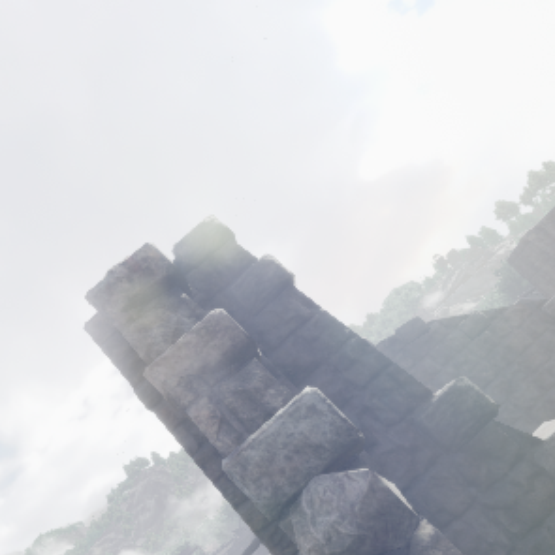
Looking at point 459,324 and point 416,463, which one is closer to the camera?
point 416,463

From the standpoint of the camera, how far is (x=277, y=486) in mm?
3628

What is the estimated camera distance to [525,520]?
244 inches

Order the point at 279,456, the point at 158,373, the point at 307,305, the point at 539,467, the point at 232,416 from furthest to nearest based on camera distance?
1. the point at 307,305
2. the point at 539,467
3. the point at 158,373
4. the point at 232,416
5. the point at 279,456

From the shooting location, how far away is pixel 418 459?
6.43 metres

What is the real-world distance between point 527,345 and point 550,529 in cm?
1048

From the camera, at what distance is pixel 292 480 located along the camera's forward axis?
143 inches

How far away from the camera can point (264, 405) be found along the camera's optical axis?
4.12m

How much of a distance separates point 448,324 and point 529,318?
1834 millimetres

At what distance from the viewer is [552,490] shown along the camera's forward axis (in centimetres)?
628

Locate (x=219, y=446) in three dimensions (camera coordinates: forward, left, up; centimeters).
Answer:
(393, 41, -111)

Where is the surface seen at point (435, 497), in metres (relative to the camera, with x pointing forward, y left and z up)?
(6.30, -1.45, -2.15)

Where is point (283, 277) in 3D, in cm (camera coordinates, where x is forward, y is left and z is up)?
(716, 0, -1)

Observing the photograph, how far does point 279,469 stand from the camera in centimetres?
366

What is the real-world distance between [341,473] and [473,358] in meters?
13.3

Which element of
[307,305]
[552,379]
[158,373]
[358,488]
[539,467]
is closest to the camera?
[358,488]

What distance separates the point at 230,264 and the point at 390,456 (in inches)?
108

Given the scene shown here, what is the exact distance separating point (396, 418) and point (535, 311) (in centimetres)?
1096

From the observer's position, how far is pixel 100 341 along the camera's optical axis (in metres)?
6.79

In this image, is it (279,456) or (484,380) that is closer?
(279,456)

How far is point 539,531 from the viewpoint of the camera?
6.16 metres

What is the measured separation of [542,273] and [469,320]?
73.0ft

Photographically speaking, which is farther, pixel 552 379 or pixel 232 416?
pixel 552 379
